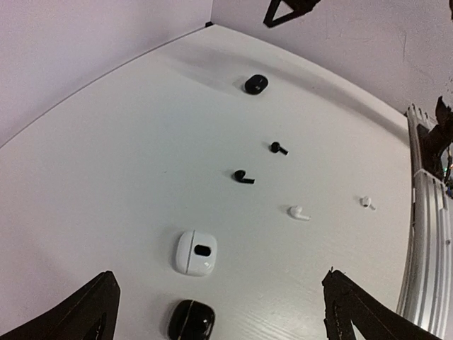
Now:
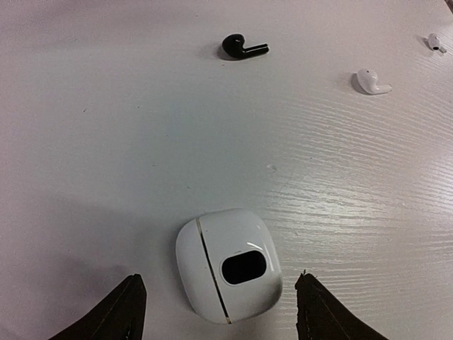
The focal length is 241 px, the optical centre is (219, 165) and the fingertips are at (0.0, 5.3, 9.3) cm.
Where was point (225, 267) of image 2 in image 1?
[196, 247]
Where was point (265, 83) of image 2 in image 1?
[243, 197]
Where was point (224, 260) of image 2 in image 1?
[197, 244]
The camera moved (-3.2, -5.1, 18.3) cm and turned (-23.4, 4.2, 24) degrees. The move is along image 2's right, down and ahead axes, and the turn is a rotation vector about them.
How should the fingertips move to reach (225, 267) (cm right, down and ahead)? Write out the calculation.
Match in image 1: (196, 247)
Lens distortion: small
Corrected for the turn = (196, 247) rotated by (23.4, -4.2, -24) degrees = (194, 154)
Shift in y = 154 − 267 = -113 px
Pixels from centre = 154 − 165 = -11 px
Depth = (focal length × move down − pixels from centre × move ahead) ÷ shift = (241 × (-5.1) − (-11) × 18.3) ÷ (-113) = (-1229.1 − (-201.3)) ÷ (-113) = -1027.8 ÷ (-113) = 9.1 cm
Right of the camera ≈ 0.2 cm
Down from the camera ≈ 4.1 cm
From the fingertips = (right, down, depth) − fingertips = (0.2, 4.1, 9.1) − (0.0, 5.3, 9.3) = (0.2, -1.2, -0.2) cm
Would closing now pinch that exact spot? maybe
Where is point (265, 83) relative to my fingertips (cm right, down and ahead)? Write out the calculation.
Match in image 1: (243, 197)
Lens distortion: small
Corrected for the turn = (243, 197) rotated by (23.4, -4.2, -24) degrees = (216, 90)
Shift in x = 216 − 265 = -49 px
Pixels from centre = 216 − 219 = -3 px
Depth = (focal length × move right − pixels from centre × move ahead) ÷ shift = (241 × (-3.2) − (-3) × 18.3) ÷ (-49) = (-771.2 − (-54.9)) ÷ (-49) = -716.3 ÷ (-49) = 14.6 cm
Right of the camera ≈ 2.9 cm
Down from the camera ≈ -5.2 cm
From the fingertips = (right, down, depth) − fingertips = (2.9, -5.2, 14.6) − (0.0, 5.3, 9.3) = (2.9, -10.5, 5.3) cm
Would closing now pinch that exact spot? no
